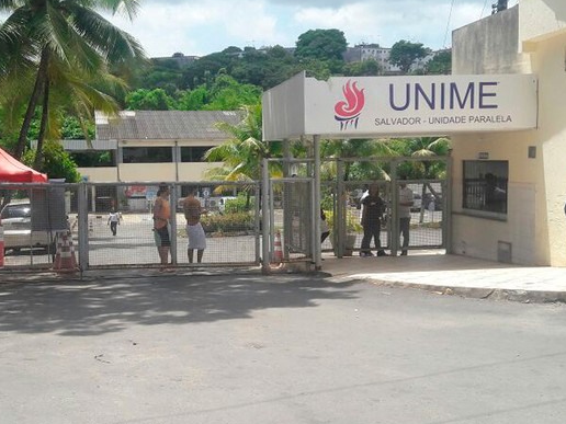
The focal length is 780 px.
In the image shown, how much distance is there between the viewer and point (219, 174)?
31.6m

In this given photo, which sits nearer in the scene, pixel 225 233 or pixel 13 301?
pixel 13 301

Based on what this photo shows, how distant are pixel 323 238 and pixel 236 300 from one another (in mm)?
4920

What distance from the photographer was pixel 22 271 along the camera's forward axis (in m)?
14.5

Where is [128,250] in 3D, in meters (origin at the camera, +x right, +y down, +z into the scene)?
(-2.94, 0.73, 14.85)

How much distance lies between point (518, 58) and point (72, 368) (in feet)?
36.0

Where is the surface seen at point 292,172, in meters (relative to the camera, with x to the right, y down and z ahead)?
(0.19, -0.82, 16.19)

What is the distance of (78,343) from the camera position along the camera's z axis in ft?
28.5

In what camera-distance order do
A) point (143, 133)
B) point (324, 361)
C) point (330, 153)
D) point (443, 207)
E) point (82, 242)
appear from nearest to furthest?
point (324, 361) < point (82, 242) < point (443, 207) < point (330, 153) < point (143, 133)

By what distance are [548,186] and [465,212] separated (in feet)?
10.2

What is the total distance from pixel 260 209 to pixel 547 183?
5.33 metres

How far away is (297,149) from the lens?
88.8ft

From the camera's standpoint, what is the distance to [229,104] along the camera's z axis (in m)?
64.1

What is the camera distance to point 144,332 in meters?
9.34

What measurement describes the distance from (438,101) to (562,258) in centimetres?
358

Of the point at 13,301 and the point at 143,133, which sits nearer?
the point at 13,301

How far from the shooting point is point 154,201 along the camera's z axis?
50.1 ft

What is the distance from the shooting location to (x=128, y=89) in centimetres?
2799

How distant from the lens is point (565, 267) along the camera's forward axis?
13.6m

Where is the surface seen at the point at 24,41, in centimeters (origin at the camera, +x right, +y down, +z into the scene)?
(-712, -472, 2137)

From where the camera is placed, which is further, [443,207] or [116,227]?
[443,207]

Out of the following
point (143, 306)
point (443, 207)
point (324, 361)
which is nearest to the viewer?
point (324, 361)

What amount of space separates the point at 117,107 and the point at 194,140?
25227 millimetres
